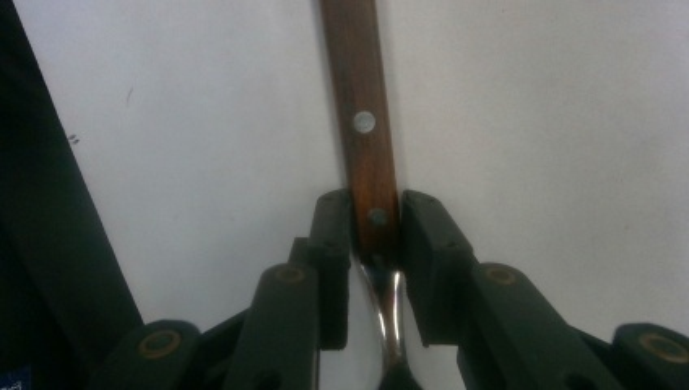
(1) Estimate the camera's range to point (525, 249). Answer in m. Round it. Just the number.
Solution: 0.11
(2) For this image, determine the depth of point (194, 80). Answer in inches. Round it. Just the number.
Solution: 4
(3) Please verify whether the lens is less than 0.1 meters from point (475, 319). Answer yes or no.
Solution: Yes
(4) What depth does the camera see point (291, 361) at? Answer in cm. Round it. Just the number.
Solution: 5
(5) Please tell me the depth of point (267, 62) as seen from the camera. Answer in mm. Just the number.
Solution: 107
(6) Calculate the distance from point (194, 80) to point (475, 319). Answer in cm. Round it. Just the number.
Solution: 10
